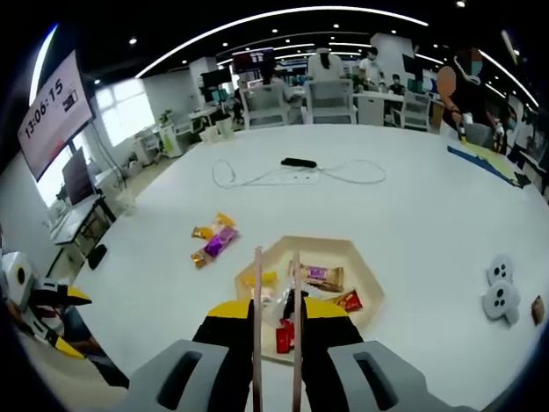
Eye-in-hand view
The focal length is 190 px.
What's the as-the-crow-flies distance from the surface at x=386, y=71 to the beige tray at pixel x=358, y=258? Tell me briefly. Around 4626 mm.
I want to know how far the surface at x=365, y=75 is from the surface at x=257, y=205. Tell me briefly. Around 3931 mm, point to point.
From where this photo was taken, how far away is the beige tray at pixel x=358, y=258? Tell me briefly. It's about 258 mm away.
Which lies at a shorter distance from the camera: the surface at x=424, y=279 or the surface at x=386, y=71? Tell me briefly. The surface at x=424, y=279.
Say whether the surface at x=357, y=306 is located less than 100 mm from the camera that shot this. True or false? False
